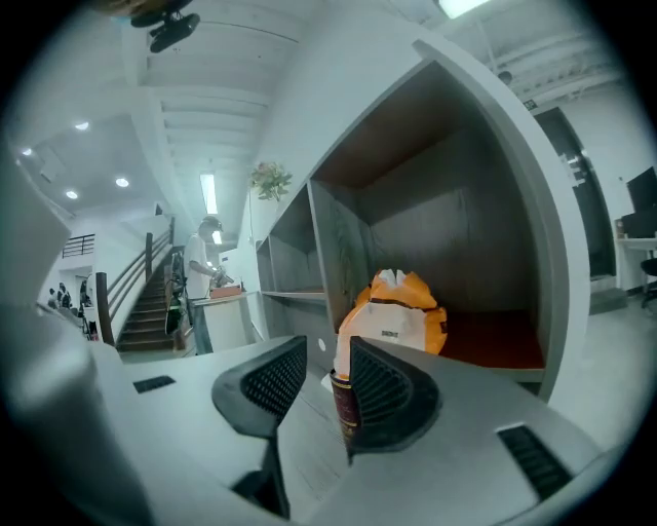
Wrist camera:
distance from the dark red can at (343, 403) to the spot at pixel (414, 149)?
About 42.2 cm
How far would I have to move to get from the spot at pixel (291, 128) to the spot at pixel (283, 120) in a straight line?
About 20.3 cm
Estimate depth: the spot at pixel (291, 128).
About 67.3 cm
